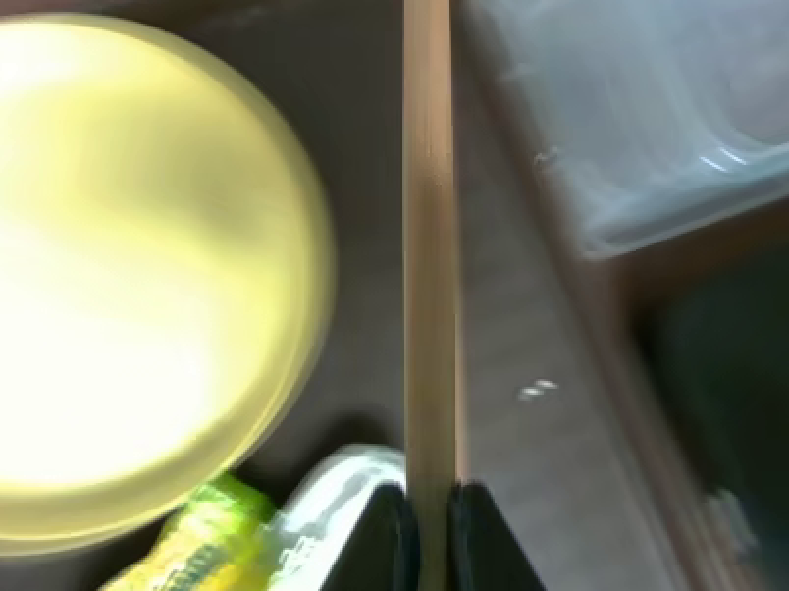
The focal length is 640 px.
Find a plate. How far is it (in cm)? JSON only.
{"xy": [46, 273], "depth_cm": 23.3}
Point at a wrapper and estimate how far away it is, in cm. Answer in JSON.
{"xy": [181, 570], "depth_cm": 20.7}
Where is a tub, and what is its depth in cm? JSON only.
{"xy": [731, 73], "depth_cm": 29.5}
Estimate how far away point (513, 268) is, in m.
0.26
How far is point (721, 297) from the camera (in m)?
0.28
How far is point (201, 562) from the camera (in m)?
0.21
